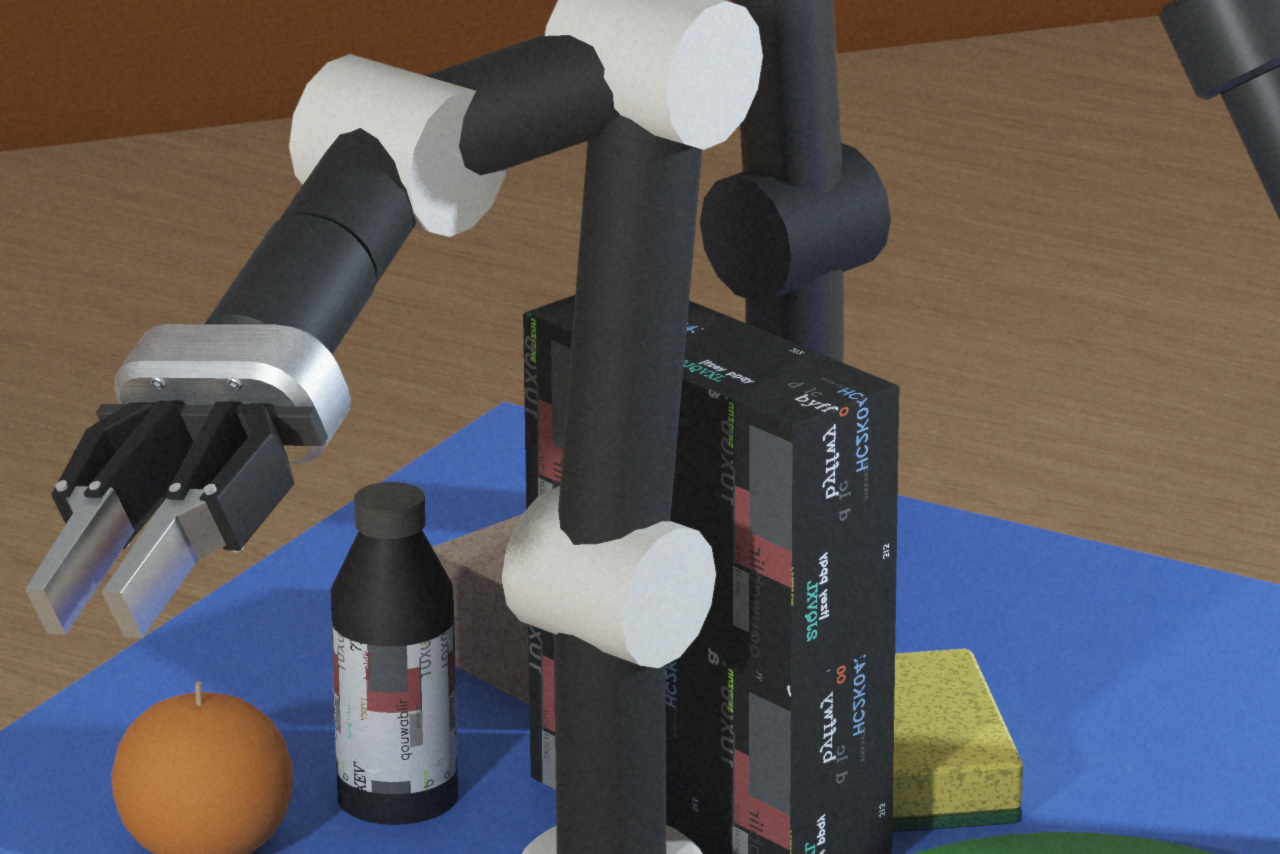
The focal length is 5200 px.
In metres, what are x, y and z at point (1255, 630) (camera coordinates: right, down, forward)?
(0.286, 0.094, 2.415)

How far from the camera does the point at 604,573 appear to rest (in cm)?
206.2

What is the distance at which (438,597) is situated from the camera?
2.216 meters

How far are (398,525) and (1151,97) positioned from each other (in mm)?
3231

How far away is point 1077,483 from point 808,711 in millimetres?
2353

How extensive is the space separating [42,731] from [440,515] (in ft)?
0.933

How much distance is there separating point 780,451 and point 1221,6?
26.6 centimetres

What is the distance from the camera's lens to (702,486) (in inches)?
84.18

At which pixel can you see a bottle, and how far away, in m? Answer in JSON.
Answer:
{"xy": [394, 665], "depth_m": 2.215}

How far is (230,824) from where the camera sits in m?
2.179

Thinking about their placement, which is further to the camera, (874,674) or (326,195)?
(874,674)

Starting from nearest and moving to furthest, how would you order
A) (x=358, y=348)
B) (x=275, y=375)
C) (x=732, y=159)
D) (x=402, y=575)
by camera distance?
(x=275, y=375) → (x=402, y=575) → (x=358, y=348) → (x=732, y=159)

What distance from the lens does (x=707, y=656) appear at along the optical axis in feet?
7.110

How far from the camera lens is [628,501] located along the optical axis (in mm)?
2063

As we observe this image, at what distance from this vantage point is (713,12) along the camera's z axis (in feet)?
6.562

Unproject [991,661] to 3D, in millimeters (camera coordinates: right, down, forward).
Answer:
(161, 108, 2387)

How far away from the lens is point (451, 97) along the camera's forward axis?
2.003m

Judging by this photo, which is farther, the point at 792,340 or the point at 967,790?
the point at 792,340
